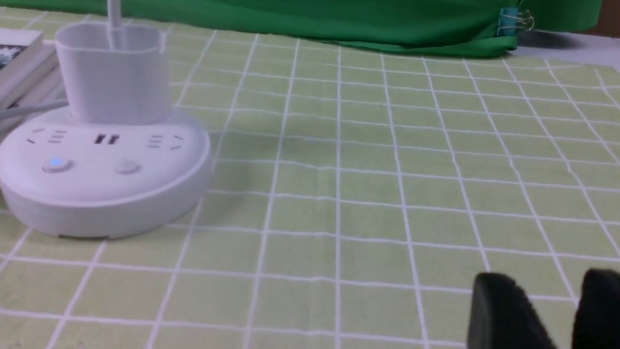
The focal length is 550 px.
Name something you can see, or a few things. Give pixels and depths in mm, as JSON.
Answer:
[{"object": "lamp", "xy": [101, 184], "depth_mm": 346}]

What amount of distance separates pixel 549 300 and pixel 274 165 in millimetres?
219

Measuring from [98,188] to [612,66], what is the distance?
59.9cm

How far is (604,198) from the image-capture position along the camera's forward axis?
41.8 cm

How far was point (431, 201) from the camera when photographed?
1.321ft

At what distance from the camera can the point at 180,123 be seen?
410 mm

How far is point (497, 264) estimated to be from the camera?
352 mm

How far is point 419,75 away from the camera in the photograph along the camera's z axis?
0.587 meters

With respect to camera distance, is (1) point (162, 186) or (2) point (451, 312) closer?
(2) point (451, 312)

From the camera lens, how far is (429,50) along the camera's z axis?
638 mm

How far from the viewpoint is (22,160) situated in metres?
0.360

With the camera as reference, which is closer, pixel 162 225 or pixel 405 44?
pixel 162 225

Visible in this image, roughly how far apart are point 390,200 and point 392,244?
1.88 inches

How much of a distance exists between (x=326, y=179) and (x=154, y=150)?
12.5 cm

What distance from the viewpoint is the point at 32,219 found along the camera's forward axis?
347 millimetres

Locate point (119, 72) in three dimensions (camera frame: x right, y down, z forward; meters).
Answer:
(-0.128, -0.069, 0.380)

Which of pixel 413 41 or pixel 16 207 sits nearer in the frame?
pixel 16 207

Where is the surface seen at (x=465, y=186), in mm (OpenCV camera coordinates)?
(121, 10, 420)
